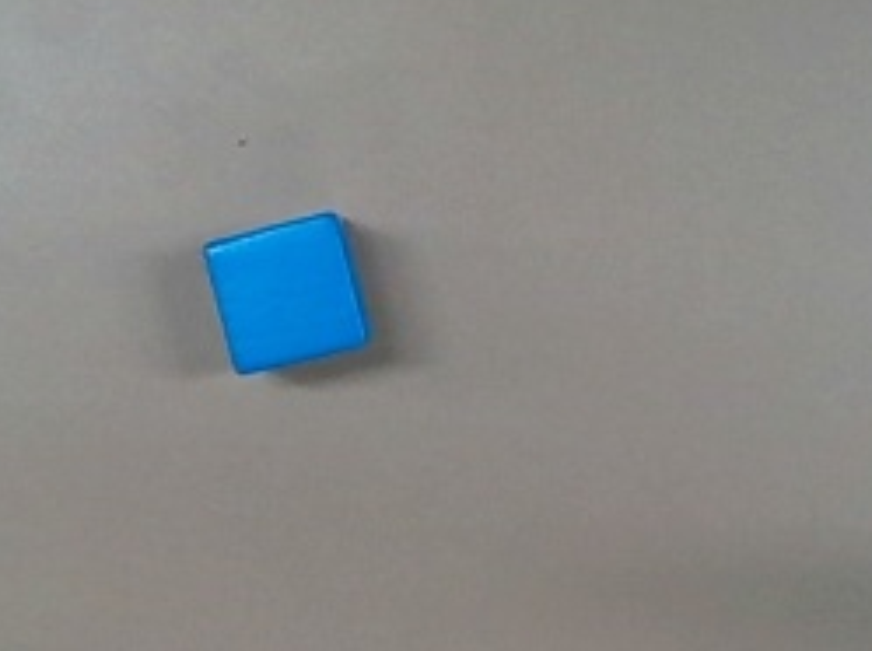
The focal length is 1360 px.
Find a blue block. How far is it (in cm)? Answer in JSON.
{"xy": [288, 302], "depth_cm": 48.9}
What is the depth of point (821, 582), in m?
0.55
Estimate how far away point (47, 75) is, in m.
0.53
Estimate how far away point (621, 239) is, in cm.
53.2
